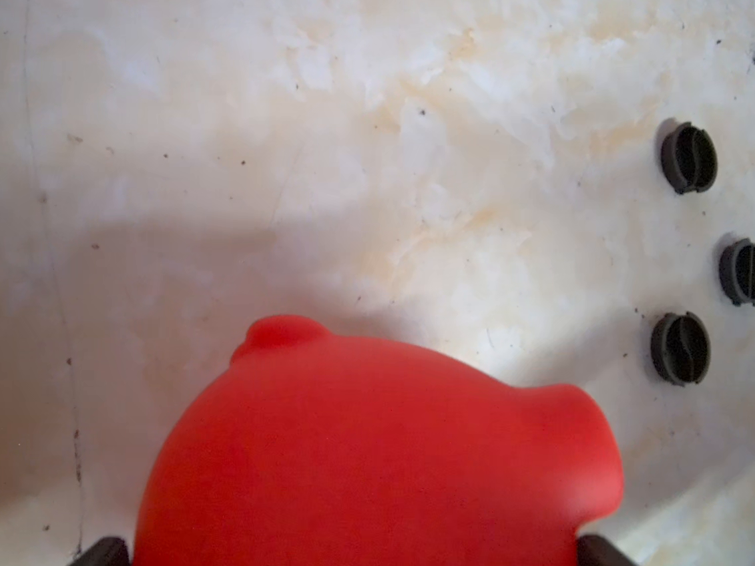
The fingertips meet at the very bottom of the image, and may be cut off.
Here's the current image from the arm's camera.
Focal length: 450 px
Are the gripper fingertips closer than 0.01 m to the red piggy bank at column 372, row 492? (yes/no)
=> No
